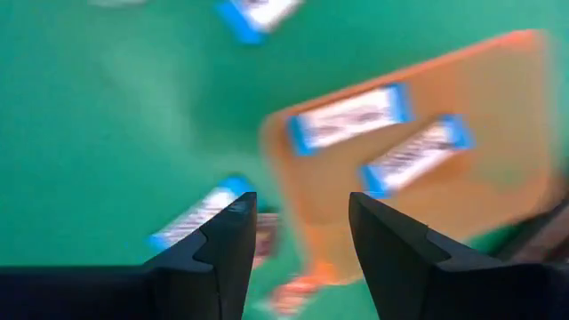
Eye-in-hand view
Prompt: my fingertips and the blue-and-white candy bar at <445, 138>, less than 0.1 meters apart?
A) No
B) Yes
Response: A) No

